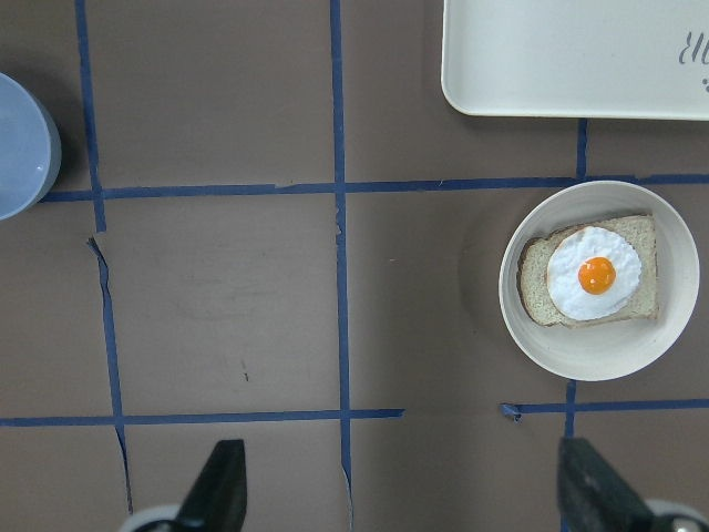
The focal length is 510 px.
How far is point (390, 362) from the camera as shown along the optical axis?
1.766 ft

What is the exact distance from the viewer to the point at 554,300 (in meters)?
0.507

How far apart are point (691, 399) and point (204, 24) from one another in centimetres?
63.0

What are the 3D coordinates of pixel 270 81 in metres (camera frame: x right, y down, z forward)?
(-0.083, -0.180, 0.495)

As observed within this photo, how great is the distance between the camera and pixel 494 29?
48.9cm

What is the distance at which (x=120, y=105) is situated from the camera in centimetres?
49.6

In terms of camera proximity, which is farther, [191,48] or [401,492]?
[401,492]

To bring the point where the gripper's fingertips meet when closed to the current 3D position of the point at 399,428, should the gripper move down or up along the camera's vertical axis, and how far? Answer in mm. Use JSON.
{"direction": "down", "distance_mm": 114}

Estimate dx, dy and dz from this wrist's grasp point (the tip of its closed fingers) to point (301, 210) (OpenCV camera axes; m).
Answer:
(-0.068, -0.116, 0.354)

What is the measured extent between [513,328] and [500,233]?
96 mm

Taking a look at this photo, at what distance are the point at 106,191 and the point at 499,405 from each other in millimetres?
458

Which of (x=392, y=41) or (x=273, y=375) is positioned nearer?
(x=392, y=41)

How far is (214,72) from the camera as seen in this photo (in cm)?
49.3

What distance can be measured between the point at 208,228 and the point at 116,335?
14.8cm

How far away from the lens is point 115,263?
0.519 metres

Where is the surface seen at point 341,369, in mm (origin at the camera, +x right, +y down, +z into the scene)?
(-16, 106, 539)

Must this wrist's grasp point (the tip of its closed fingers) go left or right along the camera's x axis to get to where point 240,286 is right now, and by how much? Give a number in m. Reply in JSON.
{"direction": "left", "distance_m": 0.131}

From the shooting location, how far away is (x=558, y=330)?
533 mm

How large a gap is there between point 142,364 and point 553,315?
16.66 inches

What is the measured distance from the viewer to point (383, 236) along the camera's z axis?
1.702 ft

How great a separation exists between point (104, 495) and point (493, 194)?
1.716 ft

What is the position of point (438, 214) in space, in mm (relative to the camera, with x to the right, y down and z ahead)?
(81, -54, 516)

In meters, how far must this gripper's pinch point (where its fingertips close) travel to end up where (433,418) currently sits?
0.407

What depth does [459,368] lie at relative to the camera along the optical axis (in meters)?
0.540

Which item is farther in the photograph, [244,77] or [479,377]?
[479,377]
